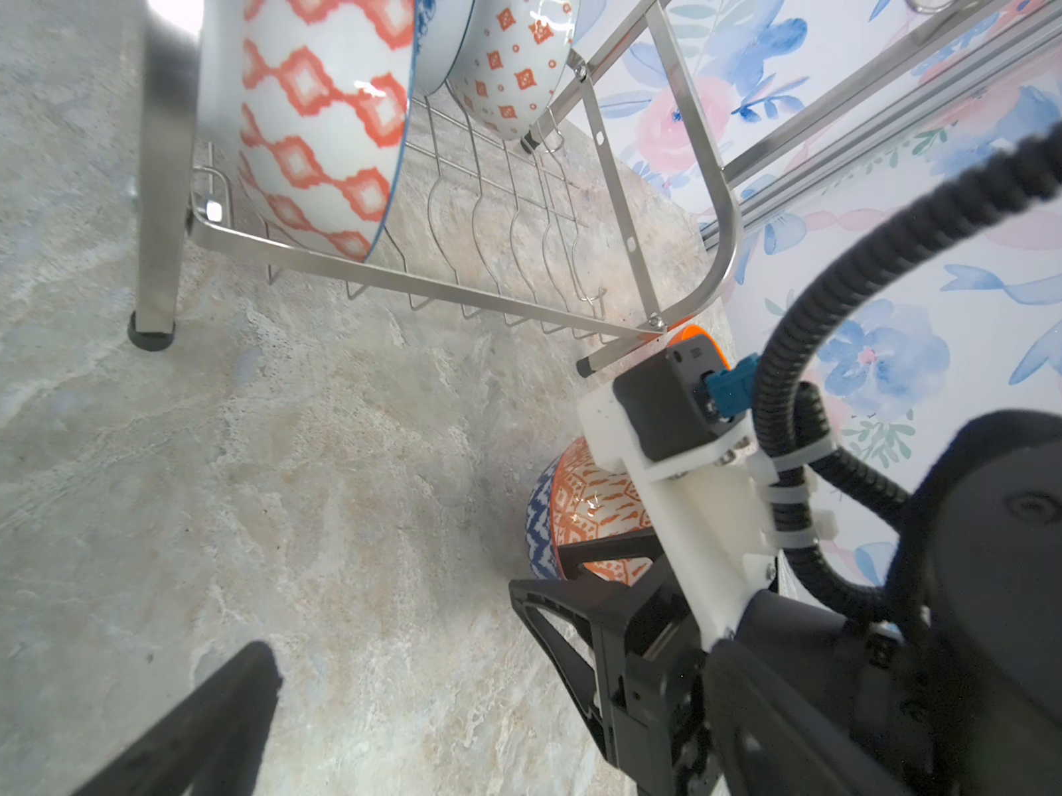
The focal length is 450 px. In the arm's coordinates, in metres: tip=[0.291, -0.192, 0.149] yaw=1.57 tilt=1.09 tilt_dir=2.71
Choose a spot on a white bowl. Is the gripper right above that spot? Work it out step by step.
White bowl: at (509, 67)
Going straight down, the gripper lands at: (291, 651)
Offset right in the picture: about 0.033 m
Offset up in the picture: about 0.281 m
Picture right, in the arm's axes = (cos(yaw), sin(yaw)) = (cos(1.57), sin(1.57)) = (0.001, 1.000)
Picture up, in the arm's axes = (-sin(yaw), cos(yaw)) = (-1.000, 0.001)
Move = offset right * picture right + offset up * picture up = 0.033 * (0.001, 1.000) + 0.281 * (-1.000, 0.001) = (-0.281, 0.033) m
Goal = tip + move = (0.291, -0.192) + (-0.281, 0.033) = (0.010, -0.159) m
Length of the move = sqrt((-0.281)^2 + 0.033^2) = 0.283 m
Lined up (within 0.02 m)? 0.283 >= 0.02, so no
